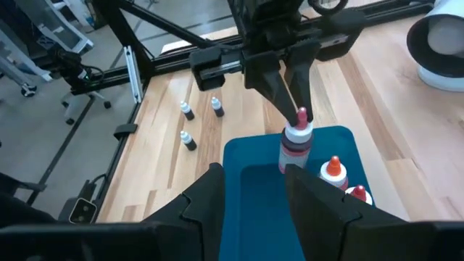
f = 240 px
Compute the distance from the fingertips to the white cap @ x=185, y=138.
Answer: 35.3cm
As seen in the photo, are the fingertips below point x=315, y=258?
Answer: no
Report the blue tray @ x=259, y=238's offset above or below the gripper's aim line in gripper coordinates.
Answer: down by 20.5cm
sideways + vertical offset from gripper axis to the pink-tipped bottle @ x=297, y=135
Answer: right by 5.4cm, down by 3.0cm
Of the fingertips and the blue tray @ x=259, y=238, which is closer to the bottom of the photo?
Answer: the blue tray @ x=259, y=238
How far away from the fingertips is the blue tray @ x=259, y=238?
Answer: 26.3cm
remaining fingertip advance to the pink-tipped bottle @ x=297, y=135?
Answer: 12.3cm
